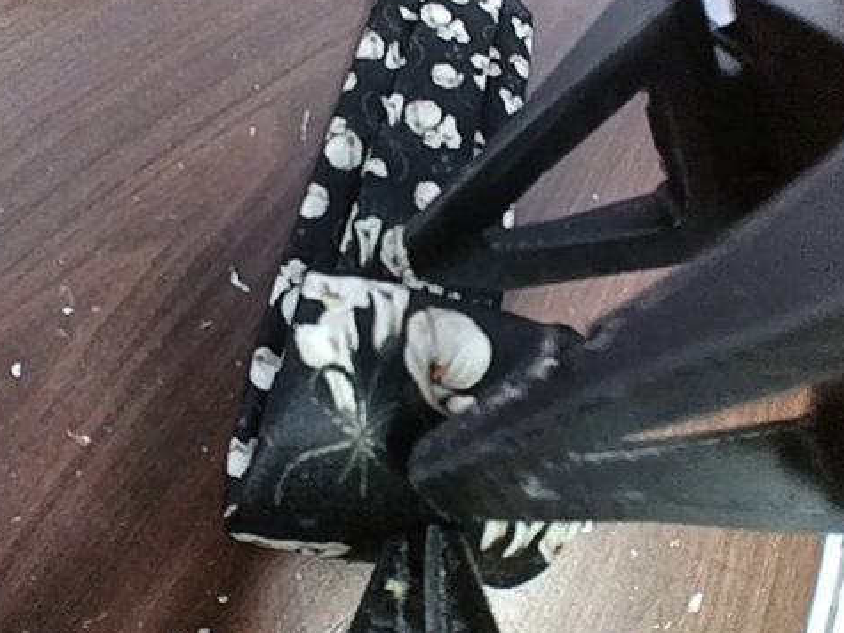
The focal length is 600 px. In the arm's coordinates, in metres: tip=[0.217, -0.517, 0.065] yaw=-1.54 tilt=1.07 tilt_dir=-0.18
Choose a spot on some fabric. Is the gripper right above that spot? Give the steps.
Fabric: at (372, 354)
Where the gripper would land: (348, 567)
Offset right in the picture ≈ -0.016 m (measured in the arm's xy plane; from this camera angle, the point appears right of the landing spot)
Offset up in the picture ≈ 0.028 m
Picture right, in the arm's axes = (cos(yaw), sin(yaw)) = (cos(-1.54), sin(-1.54)) = (0.031, -1.000)
Picture up, in the arm's axes = (-sin(yaw), cos(yaw)) = (1.000, 0.031)
Move = offset right × picture right + offset up × picture up = -0.016 × (0.031, -1.000) + 0.028 × (1.000, 0.031) = (0.028, 0.017) m
Target = tip + move = (0.217, -0.517) + (0.028, 0.017) = (0.245, -0.500) m
Length of the move = √(0.028² + 0.017²) = 0.033 m
Lined up (within 0.02 m)? 0.033 ≥ 0.02, so no
